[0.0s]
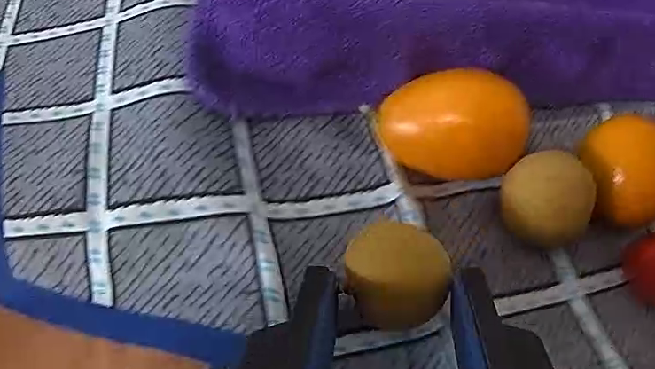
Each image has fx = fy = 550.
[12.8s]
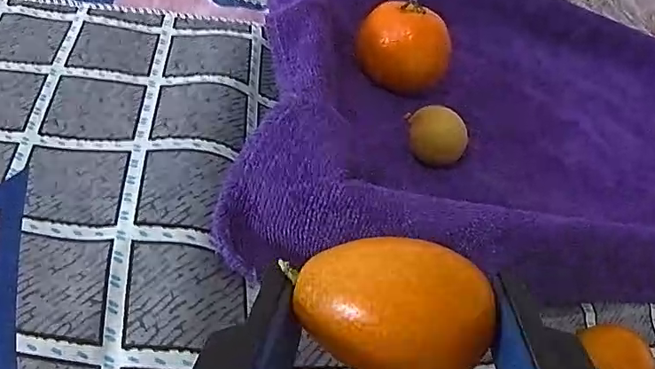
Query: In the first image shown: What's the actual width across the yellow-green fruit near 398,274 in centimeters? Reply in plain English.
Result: The breadth of the yellow-green fruit near 398,274 is about 2.3 centimetres.
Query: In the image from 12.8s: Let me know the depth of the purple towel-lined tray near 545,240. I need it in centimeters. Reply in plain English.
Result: Along the camera's viewing axis, the purple towel-lined tray near 545,240 is 16.9 centimetres out.
